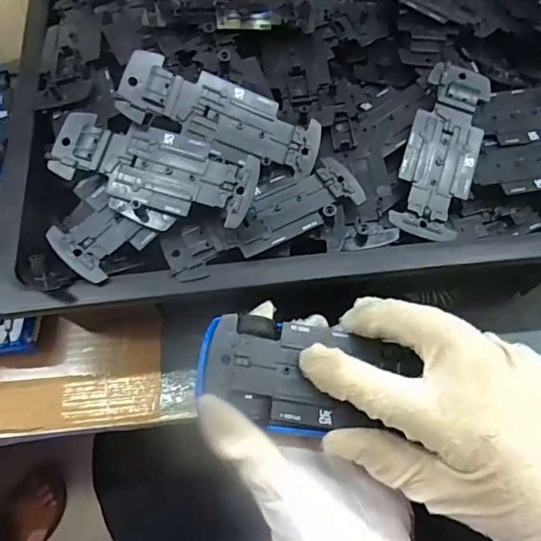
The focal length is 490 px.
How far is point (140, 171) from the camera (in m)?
0.292
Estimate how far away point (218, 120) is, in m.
0.299
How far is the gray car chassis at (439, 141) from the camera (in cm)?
32.9
